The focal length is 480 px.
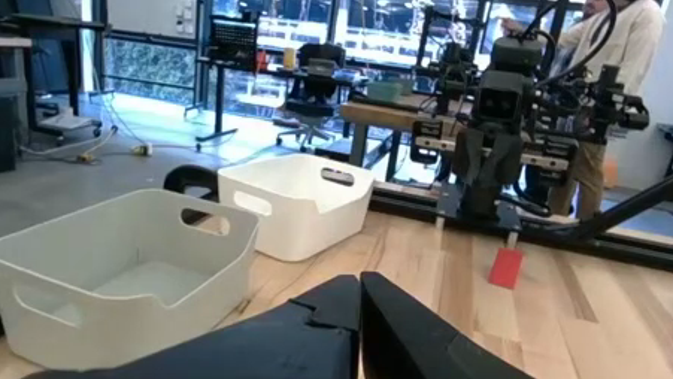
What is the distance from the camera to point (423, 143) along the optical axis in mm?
622

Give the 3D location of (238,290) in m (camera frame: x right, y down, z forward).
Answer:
(-0.090, 0.092, 0.435)

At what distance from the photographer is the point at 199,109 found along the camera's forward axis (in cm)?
471.0

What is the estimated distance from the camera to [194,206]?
1.582 feet

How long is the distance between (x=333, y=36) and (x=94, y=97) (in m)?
2.43

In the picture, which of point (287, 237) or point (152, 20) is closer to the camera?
point (287, 237)

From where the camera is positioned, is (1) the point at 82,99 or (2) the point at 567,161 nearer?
(2) the point at 567,161

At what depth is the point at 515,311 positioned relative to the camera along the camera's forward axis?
52.0 cm

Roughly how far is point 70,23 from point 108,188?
63.23 inches

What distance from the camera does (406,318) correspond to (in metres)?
0.08

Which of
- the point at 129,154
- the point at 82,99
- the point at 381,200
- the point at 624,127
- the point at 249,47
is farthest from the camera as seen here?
the point at 82,99

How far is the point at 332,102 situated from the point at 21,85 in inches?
87.52

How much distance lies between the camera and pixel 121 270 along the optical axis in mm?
465

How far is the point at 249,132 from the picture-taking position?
4.61 meters

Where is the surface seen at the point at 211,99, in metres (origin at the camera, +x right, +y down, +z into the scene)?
(-1.222, -0.875, 4.688)

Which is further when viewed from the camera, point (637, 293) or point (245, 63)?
point (245, 63)

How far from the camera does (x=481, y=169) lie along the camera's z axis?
0.56 metres

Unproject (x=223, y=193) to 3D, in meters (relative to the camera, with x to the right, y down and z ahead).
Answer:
(-0.136, 0.005, 0.576)

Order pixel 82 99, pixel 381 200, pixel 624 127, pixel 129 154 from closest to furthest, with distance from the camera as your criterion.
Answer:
pixel 381 200
pixel 624 127
pixel 129 154
pixel 82 99

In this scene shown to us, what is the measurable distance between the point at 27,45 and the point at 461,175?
362.3 cm

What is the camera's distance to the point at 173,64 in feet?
15.40

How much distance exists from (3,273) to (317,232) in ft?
1.07

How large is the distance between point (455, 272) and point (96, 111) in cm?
457.2
